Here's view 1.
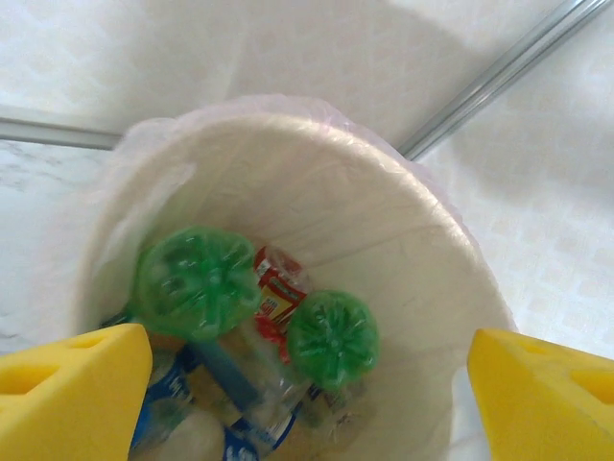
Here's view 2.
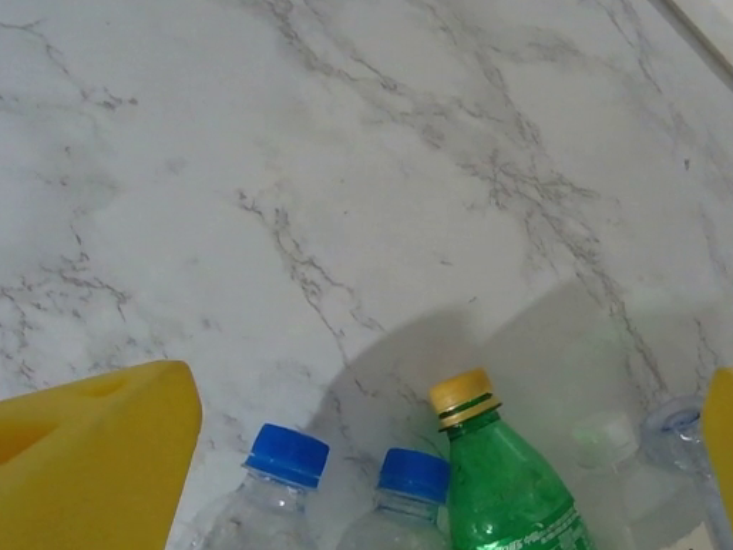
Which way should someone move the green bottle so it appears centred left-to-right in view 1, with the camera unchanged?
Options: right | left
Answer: right
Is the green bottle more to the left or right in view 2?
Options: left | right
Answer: right
